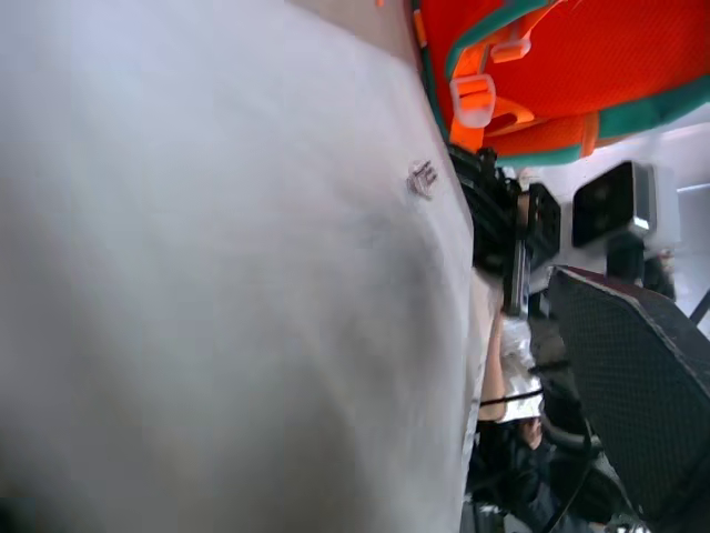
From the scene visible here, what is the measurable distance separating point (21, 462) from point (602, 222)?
232 mm

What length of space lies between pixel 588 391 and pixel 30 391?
103 mm

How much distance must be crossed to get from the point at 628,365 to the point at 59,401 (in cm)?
10.1

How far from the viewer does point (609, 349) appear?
0.07m

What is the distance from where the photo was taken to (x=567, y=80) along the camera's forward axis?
324 millimetres

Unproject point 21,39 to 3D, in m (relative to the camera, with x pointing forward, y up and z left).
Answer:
(0.083, 0.044, 0.064)

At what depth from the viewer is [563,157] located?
1.138 feet

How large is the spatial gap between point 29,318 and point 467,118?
0.28 m

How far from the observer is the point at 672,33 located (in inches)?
11.73

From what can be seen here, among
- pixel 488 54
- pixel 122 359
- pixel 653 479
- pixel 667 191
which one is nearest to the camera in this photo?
pixel 653 479

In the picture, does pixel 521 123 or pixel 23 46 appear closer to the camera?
pixel 23 46

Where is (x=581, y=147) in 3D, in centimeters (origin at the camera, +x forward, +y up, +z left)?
(34.1, 9.6, -17.8)

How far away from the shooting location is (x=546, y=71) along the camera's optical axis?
32.4 cm

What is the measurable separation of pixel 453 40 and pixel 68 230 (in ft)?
0.95

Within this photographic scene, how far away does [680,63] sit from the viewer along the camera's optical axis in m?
0.31

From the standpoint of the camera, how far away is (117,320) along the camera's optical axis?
0.308ft

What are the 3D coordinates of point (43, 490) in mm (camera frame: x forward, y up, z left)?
(76, -39, 55)

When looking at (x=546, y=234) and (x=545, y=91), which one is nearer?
(x=546, y=234)

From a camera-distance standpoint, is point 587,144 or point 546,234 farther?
point 587,144

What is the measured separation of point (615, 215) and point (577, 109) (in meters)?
0.17

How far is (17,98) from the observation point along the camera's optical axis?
8.1 centimetres

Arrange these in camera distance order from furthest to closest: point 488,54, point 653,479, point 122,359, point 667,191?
1. point 488,54
2. point 667,191
3. point 122,359
4. point 653,479

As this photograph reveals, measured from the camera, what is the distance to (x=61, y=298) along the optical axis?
8.5cm
